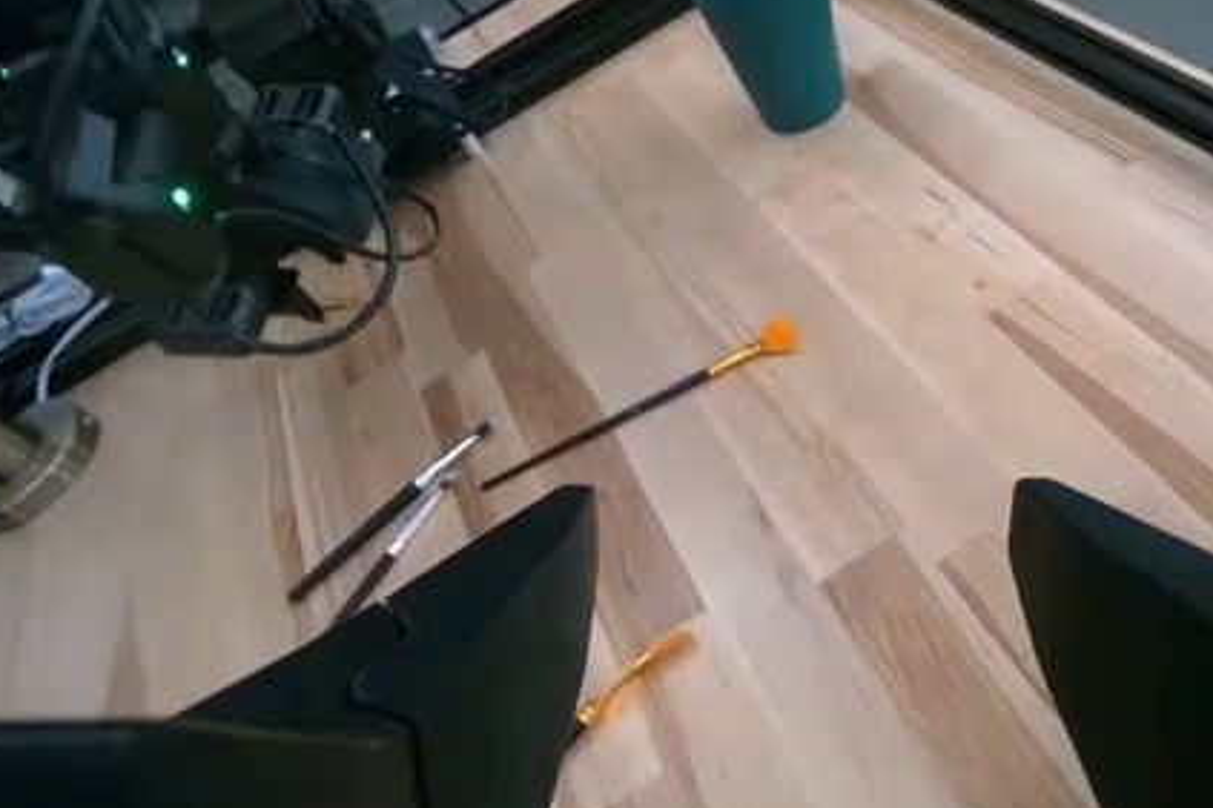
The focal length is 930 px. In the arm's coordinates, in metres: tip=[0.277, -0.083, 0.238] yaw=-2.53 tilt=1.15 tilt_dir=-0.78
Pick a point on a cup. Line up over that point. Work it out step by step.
Cup: at (767, 15)
Where the gripper would land: below the image
Gap right in the image ≈ -0.047 m
Gap up in the image ≈ 0.418 m
Image right, in the arm's axes = (cos(yaw), sin(yaw)) = (cos(-2.53), sin(-2.53)) = (-0.819, -0.574)
Image up, in the arm's axes = (-sin(yaw), cos(yaw)) = (0.574, -0.819)
Move = gap right × image right + gap up × image up = -0.047 × (-0.819, -0.574) + 0.418 × (0.574, -0.819) = (0.278, -0.315) m
Target = tip + move = (0.277, -0.083) + (0.278, -0.315) = (0.555, -0.398) m
Distance to move = √(0.278² + (-0.315)²) = 0.420 m
Lined up before moving (within 0.02 m)? 0.420 ≥ 0.02, so no
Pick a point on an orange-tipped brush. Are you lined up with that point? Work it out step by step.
Orange-tipped brush: at (643, 414)
Where the gripper would land: below the image
Gap right in the image ≈ -0.151 m
Gap up in the image ≈ 0.239 m
Image right, in the arm's axes = (cos(yaw), sin(yaw)) = (cos(-2.53), sin(-2.53)) = (-0.819, -0.574)
Image up, in the arm's axes = (-sin(yaw), cos(yaw)) = (0.574, -0.819)
Move = gap right × image right + gap up × image up = -0.151 × (-0.819, -0.574) + 0.239 × (0.574, -0.819) = (0.261, -0.109) m
Target = tip + move = (0.277, -0.083) + (0.261, -0.109) = (0.538, -0.192) m
Distance to move = √(0.261² + (-0.109)²) = 0.283 m
Lined up (within 0.02 m)? 0.283 ≥ 0.02, so no
